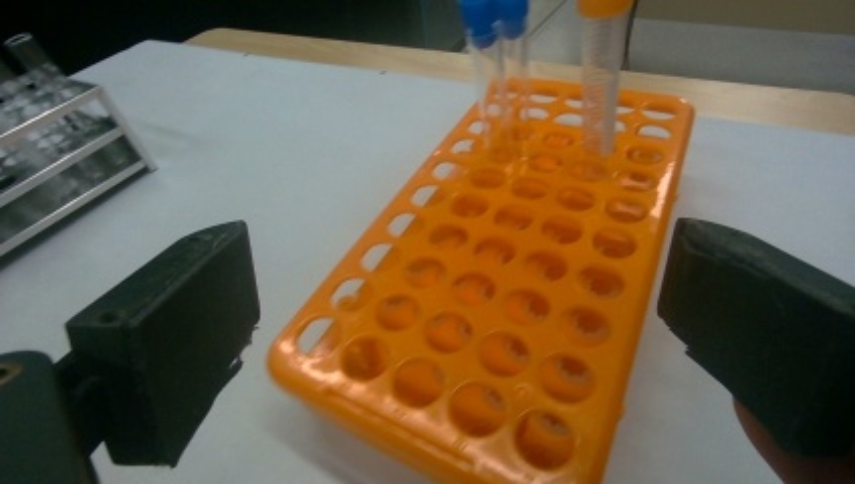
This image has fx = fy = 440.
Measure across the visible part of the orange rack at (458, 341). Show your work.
Actual size ≈ 12.2 cm
Edges: (360, 239), (644, 310)
Size in the image = √((644 − 360)² + (310 − 239)²) = 293 px
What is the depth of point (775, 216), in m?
0.25
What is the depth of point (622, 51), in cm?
18.9
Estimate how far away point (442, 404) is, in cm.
14.5
